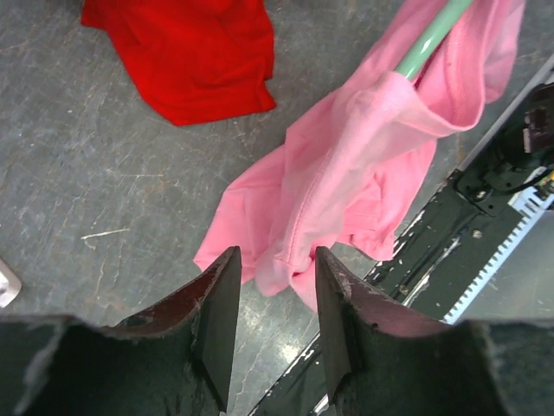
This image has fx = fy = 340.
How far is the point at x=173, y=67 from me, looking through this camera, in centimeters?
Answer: 48.3
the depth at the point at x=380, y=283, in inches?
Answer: 18.0
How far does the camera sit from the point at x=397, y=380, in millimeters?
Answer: 53
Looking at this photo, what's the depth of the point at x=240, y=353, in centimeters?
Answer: 45.3
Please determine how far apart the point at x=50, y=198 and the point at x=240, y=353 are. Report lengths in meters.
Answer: 0.346
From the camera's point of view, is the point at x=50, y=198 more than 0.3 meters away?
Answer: Yes
